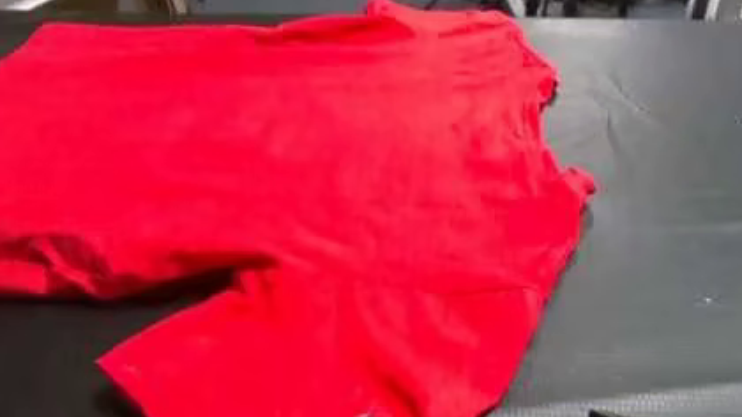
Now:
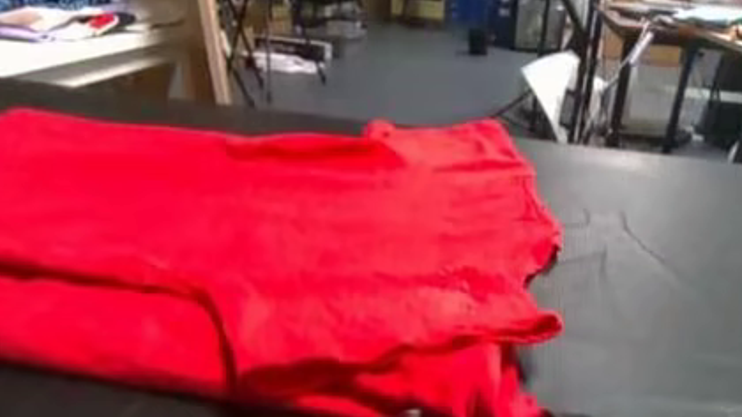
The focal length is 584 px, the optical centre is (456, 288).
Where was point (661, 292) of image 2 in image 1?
[657, 144]
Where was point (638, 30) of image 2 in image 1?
out of view
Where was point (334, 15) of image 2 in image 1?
out of view
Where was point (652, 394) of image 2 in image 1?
[663, 222]
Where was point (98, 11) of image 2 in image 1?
out of view
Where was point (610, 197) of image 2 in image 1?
[599, 65]
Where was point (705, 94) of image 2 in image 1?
out of view
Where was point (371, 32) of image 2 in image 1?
out of view
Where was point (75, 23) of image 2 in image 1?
out of view
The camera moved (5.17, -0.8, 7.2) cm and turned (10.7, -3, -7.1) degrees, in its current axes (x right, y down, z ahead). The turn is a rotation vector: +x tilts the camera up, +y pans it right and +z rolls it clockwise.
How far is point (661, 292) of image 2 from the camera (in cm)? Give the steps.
In image 1: (657, 144)
Lens distortion: small
Corrected for the turn = (657, 144) rotated by (-10.7, 3, 7.1) degrees = (696, 281)
Parallax in x = 696 - 661 = 35 px
Pixels from centre = 696 - 456 = 240 px
Depth = (focal length * move right - pixels from centre * move ahead) / parallax = (584 * 5.17 - 240 * 7.2) / 35 = (3019.28 - 1728) / 35 = 1291.28 / 35 = 36.9 cm
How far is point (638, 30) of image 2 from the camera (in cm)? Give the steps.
In image 1: out of view, so can't triangulate
Depth by eye ≈ 197.9 cm
